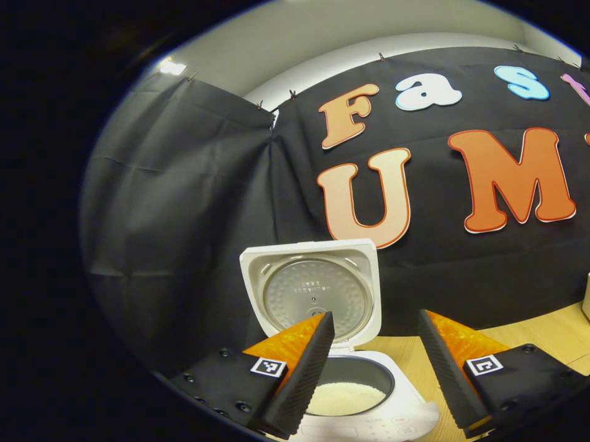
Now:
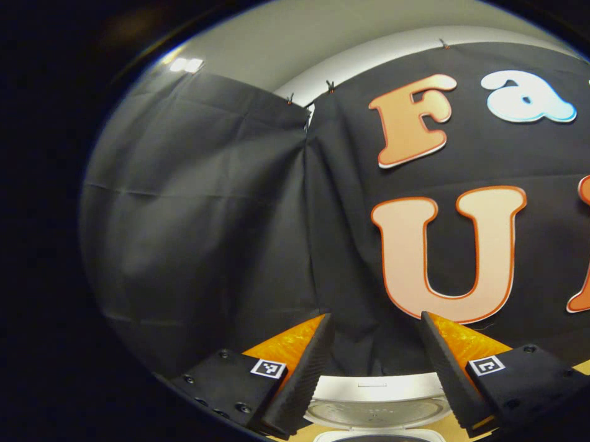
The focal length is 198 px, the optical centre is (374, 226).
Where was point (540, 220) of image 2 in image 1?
[423, 166]
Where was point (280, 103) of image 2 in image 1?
[252, 108]
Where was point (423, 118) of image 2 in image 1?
[352, 115]
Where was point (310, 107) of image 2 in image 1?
[275, 111]
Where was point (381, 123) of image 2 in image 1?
[325, 121]
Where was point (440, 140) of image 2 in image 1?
[361, 128]
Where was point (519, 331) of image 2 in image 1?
[432, 253]
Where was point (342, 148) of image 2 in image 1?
[298, 140]
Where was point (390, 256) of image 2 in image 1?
[330, 207]
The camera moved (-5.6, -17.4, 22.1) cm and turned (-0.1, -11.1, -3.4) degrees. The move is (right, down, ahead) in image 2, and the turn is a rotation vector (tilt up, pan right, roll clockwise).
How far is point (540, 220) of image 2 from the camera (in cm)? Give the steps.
Match in image 1: (423, 166)
Lens distortion: too large to triangulate
Depth ~ 27.7 cm
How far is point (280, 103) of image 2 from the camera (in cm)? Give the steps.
Match in image 1: (252, 108)
Lens distortion: too large to triangulate
Depth ~ 74.9 cm
